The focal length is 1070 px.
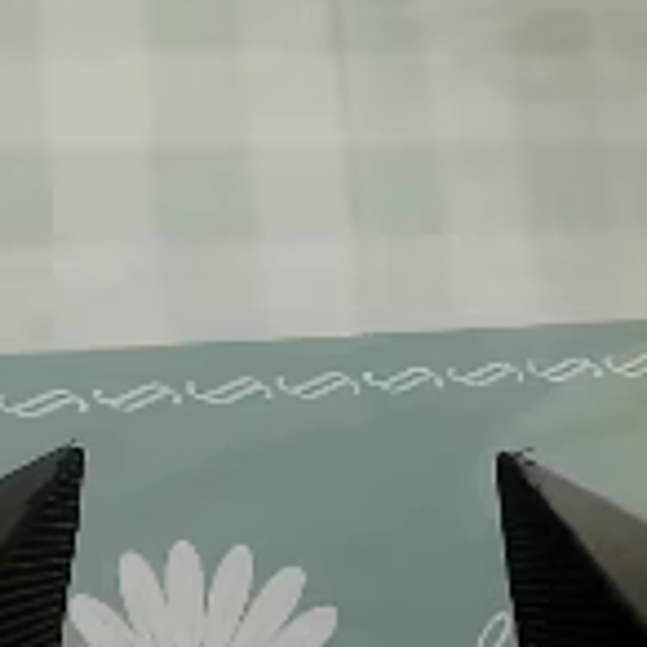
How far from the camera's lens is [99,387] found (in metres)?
0.39

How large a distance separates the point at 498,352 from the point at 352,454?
7.5 centimetres

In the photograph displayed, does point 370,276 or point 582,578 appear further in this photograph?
point 370,276

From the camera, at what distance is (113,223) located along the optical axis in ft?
1.31

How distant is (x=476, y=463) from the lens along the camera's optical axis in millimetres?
419

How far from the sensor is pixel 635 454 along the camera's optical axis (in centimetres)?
43.8

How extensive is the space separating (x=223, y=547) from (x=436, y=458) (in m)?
0.09

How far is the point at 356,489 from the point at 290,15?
0.635ft

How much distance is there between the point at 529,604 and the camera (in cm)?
11.1

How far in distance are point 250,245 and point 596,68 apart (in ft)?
0.58

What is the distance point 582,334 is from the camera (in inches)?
17.43

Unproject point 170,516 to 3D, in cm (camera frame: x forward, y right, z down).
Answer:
(38.4, -5.5, 7.0)

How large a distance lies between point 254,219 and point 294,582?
5.48 inches

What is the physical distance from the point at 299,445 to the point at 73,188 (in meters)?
0.13

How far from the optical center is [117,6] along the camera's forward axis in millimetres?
417

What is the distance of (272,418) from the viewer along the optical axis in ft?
1.32

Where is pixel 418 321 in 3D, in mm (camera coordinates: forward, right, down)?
(425, 38, -1)

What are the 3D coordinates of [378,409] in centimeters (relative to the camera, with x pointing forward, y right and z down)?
(41.3, 2.1, 3.4)

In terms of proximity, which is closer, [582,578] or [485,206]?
[582,578]

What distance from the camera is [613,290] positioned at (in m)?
0.45
